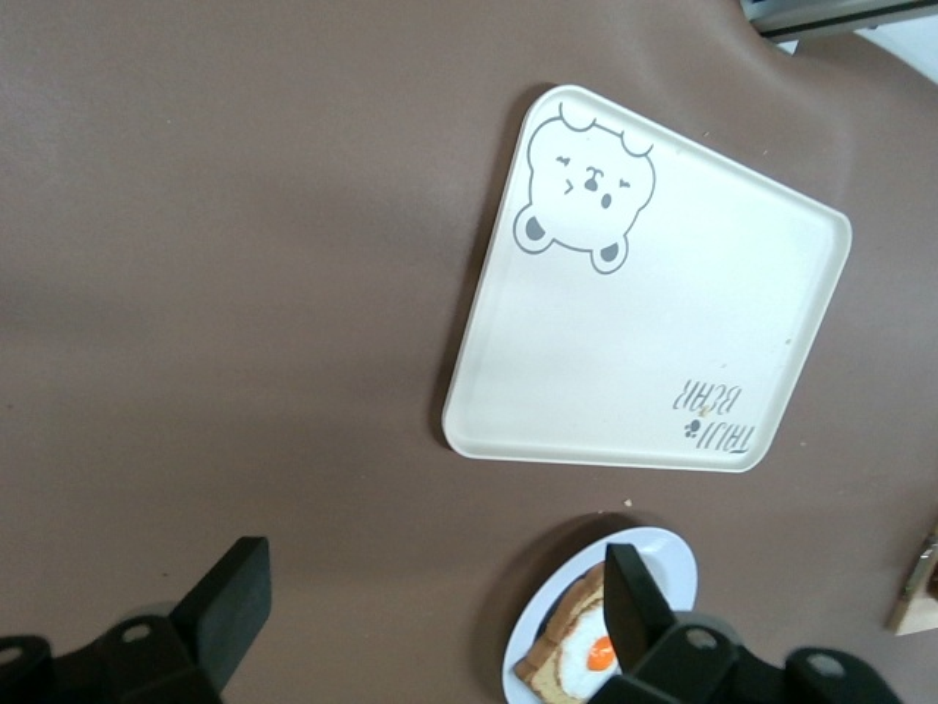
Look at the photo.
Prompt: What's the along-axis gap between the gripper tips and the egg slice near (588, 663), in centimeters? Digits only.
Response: 32.1

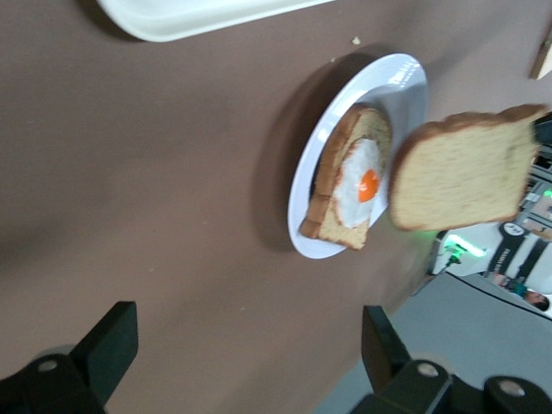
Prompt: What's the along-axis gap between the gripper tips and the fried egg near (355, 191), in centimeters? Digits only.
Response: 20.5

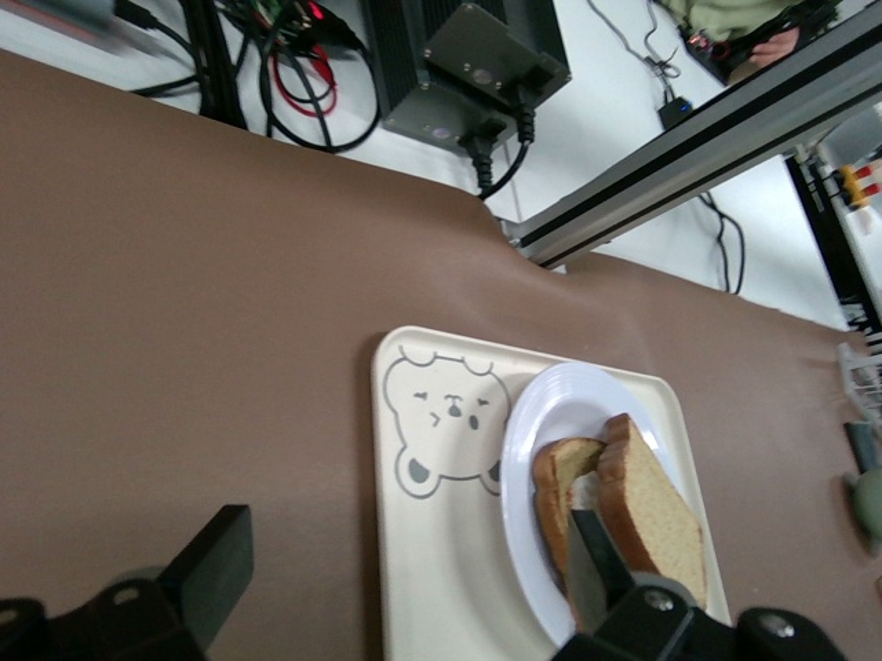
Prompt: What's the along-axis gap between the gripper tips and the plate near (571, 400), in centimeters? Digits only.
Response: 26.2

